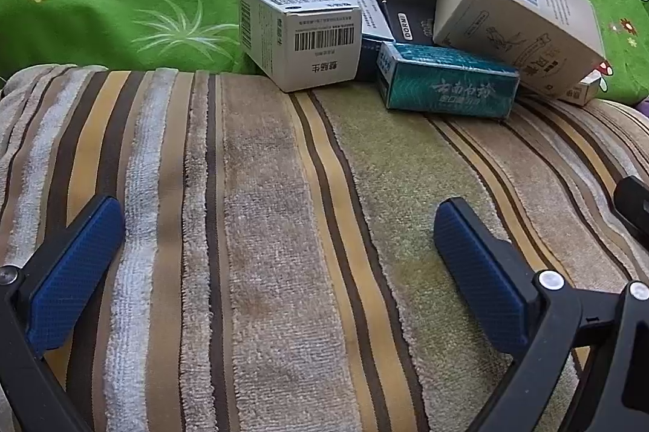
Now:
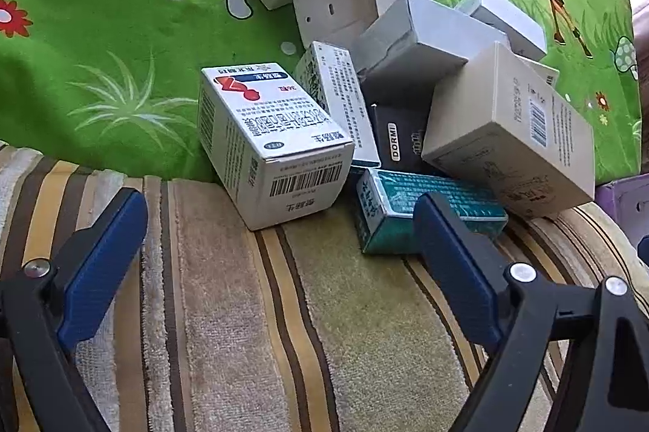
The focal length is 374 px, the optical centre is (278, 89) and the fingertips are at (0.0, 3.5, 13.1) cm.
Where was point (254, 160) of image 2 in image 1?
[279, 19]
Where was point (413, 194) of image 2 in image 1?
[424, 53]
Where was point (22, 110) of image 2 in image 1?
[91, 45]
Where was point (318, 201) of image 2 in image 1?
[340, 66]
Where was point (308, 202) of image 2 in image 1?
[331, 64]
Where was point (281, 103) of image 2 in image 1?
out of view
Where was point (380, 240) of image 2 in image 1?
[399, 92]
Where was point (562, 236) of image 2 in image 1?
[593, 118]
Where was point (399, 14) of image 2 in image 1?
out of view
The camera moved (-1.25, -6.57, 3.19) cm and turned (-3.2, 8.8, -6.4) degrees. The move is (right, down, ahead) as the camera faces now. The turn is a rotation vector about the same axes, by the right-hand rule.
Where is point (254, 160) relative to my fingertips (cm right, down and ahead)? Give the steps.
Match in image 1: (279, 19)
Lens distortion: small
Without the rotation = (279, 19) rotated by (3.2, -8.8, 6.4) degrees = (230, -6)
Parallax in y = -6 − 160 = -166 px
Pixels from centre = -6 − 89 = -95 px
Depth = (focal length × move down − pixels from centre × move ahead) / parallax = (374 × (-6.57) − (-95) × 3.19) / (-166) = (-2457.18 − (-303.05)) / (-166) = -2154.13 / (-166) = 13.0 cm
Right of the camera = (x − centre x) × depth / focal length = (254 − 278) × 13.0 / 374 = -0.8 cm
Down from the camera = (y − centre y) × depth / focal length = (160 − 89) × 13.0 / 374 = 2.5 cm
Offset = (right, down, depth) − fingertips = (-0.8, 2.5, 13.0) − (0.0, 3.5, 13.1) = (-0.8, -1.0, -0.1) cm
Would closing now pinch that exact spot? yes
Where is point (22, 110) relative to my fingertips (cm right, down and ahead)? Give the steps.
Match in image 1: (91, 45)
Lens distortion: too large to triangulate
Depth ≈ 16.0 cm
Right of the camera ≈ -13.2 cm
Down from the camera ≈ 1.1 cm
Offset = (right, down, depth) − fingertips = (-13.2, 1.1, 16.0) − (0.0, 3.5, 13.1) = (-13.2, -2.4, 2.9) cm
Would closing now pinch that exact spot? no
